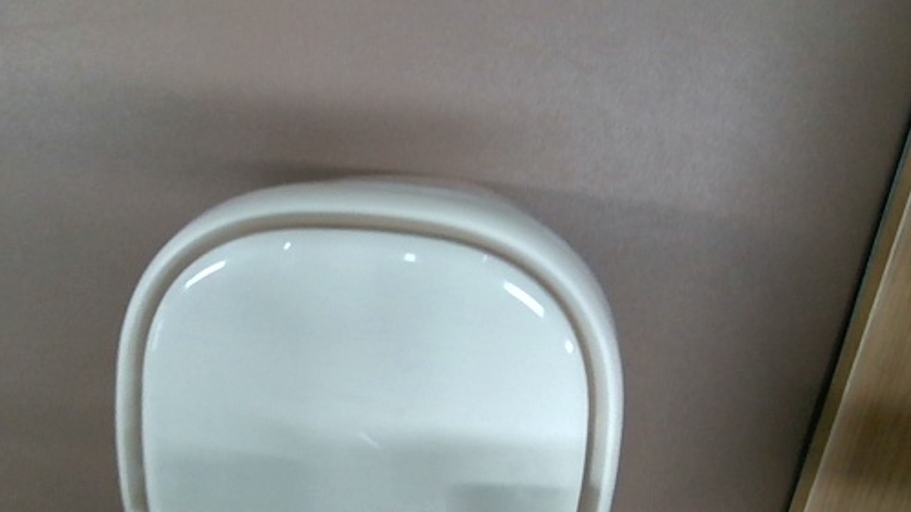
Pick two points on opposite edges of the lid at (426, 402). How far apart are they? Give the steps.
True span ≈ 13.0 cm
Edge pixels: (118, 414), (621, 395)
Span in pixels = √((621 - 118)² + (414 - 395)²) = 503 px
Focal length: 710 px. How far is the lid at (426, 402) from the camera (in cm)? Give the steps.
Depth = focal length × true span / span in pixels = 710 × 13.0 / 503 = 18.3 cm
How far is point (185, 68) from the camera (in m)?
0.29
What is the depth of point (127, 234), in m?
0.31
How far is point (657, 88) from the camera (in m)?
0.29
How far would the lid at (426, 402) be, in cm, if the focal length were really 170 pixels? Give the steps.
Depth = focal length × true span / span in pixels = 170 × 13.0 / 503 = 4.4 cm
